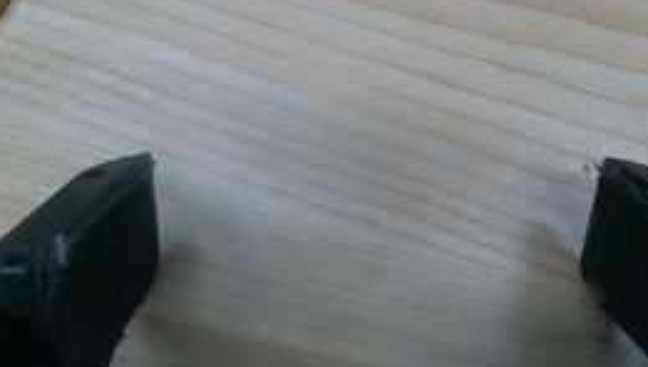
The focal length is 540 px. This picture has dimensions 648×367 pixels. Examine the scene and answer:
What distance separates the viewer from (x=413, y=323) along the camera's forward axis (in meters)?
0.115

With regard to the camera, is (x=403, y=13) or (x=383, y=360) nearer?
(x=383, y=360)

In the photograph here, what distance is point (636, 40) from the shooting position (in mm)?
147

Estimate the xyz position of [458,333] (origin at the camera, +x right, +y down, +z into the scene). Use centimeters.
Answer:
(2.8, 3.1, 11.4)

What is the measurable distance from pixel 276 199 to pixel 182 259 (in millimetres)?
25

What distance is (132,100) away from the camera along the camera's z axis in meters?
0.137

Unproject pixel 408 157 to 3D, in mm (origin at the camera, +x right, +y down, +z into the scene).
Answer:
(20, -6, 131)

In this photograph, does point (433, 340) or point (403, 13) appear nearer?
point (433, 340)

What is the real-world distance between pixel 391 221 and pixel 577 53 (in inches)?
2.84

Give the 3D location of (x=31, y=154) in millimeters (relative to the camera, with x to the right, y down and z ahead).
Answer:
(-72, -7, 130)

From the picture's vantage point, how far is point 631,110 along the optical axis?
0.137 metres

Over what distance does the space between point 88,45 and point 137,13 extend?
1.7 centimetres

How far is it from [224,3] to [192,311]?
0.086m

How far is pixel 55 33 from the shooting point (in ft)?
0.478

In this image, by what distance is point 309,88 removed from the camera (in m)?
0.139

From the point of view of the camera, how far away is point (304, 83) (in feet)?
0.460

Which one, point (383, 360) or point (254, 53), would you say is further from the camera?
point (254, 53)

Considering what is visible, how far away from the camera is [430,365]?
4.37 inches

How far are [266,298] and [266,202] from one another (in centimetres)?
2.3

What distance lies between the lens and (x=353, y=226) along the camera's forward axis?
0.124 m

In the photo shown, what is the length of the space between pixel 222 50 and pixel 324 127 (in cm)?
3.7
